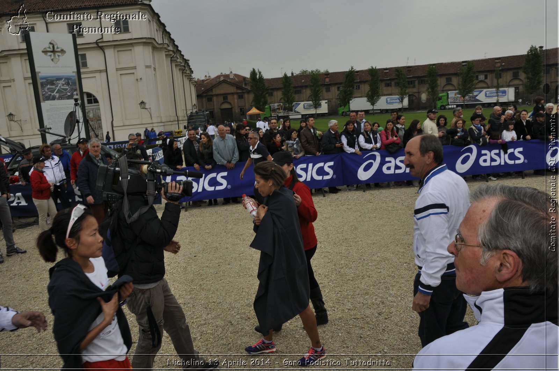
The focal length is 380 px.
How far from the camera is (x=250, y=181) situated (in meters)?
11.2

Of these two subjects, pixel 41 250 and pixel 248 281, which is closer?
pixel 41 250

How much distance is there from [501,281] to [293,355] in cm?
294

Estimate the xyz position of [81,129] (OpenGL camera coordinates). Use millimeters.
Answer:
(-9211, 2597, -17531)

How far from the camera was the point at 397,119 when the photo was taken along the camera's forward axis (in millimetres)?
13586

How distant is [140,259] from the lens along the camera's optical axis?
3.02 m

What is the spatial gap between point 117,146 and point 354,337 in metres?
21.5

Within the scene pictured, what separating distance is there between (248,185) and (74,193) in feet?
16.4

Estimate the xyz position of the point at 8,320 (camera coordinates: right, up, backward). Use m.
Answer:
(-1.70, -0.85, -2.36)

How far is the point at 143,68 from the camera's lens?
16.0 meters

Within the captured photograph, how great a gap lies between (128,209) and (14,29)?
21.5 metres

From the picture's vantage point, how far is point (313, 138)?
11922 mm

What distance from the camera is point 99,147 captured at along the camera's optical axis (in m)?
8.12

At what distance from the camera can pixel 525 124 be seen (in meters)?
12.3

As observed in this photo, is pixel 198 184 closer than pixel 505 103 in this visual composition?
Yes

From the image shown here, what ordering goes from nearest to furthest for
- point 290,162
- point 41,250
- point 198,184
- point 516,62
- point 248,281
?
1. point 41,250
2. point 290,162
3. point 248,281
4. point 516,62
5. point 198,184

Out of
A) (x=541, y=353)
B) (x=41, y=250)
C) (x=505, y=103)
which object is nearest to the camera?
(x=541, y=353)

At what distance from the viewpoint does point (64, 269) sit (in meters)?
2.25

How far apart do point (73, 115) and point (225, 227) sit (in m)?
10.1

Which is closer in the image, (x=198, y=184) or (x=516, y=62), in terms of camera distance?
(x=516, y=62)

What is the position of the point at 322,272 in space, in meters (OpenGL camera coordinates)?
(0.67, -1.36, -5.89)

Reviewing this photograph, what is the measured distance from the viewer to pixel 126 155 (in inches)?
131

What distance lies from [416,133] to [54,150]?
11034 mm
